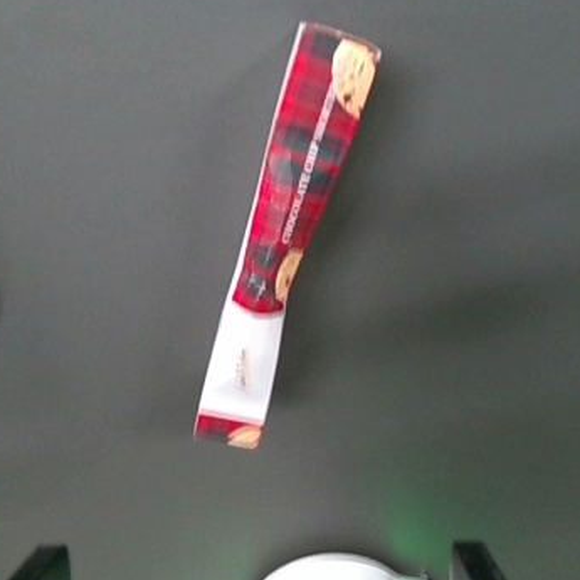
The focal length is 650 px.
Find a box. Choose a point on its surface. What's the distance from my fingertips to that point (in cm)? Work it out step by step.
Where the fingertips would meet: pixel (255, 545), depth ≈ 16.3 cm
Box: pixel (284, 236), depth ≈ 36.5 cm
Ahead = object depth - fingertip depth = 36.5 - 16.3 = 20.2 cm
Right of the fingertips ≈ 0.2 cm
Down from the fingertips ≈ -10.9 cm
Total distance = sqrt(ahead^2 + right^2 + down^2) = sqrt(20.2^2 + 0.2^2 + (-10.9)^2) = 23.0 cm
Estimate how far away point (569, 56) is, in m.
0.407
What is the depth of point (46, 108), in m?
0.405
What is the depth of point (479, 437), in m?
0.532
